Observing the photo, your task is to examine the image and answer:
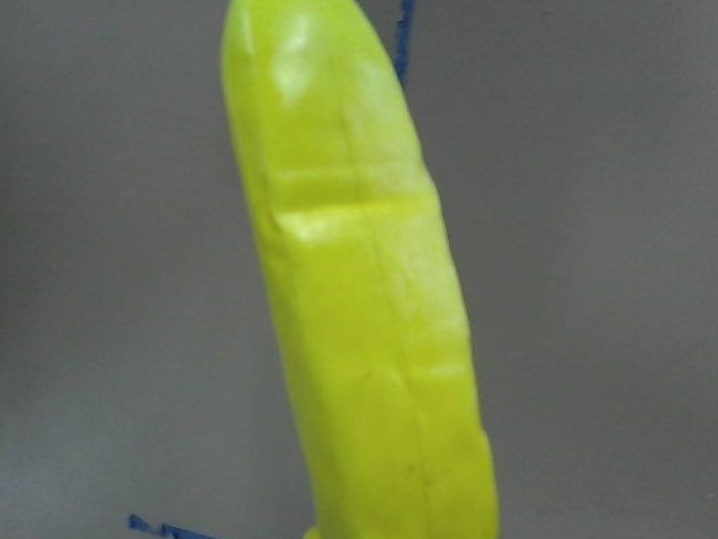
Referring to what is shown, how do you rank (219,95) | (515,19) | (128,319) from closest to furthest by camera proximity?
(515,19)
(219,95)
(128,319)

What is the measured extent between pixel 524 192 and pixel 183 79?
0.767ft

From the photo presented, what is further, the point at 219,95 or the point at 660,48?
the point at 219,95

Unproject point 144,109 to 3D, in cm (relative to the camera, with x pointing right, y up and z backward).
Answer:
(-14.7, 11.0, -42.4)

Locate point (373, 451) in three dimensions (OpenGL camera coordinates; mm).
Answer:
(3, -34, -119)

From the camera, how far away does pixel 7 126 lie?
18.06 inches

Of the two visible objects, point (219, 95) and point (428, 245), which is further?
point (219, 95)

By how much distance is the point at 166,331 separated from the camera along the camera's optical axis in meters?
0.430

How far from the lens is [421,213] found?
128mm

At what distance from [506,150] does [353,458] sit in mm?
273

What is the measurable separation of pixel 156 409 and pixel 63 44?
0.268m

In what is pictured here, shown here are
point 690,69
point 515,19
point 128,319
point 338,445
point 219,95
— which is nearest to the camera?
point 338,445

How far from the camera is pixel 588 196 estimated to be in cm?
34.6

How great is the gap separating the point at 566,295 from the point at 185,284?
0.244 metres

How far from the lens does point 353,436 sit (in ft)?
0.392

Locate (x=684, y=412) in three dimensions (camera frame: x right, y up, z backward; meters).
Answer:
(0.174, -0.076, -0.340)

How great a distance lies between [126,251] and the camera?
1.427 feet

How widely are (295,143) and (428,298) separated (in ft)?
0.132

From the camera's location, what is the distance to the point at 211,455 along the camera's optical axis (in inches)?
16.74

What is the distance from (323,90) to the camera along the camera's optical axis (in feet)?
0.401

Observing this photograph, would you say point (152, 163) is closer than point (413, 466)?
No

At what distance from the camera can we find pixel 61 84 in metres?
0.442

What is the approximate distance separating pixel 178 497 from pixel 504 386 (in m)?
0.236
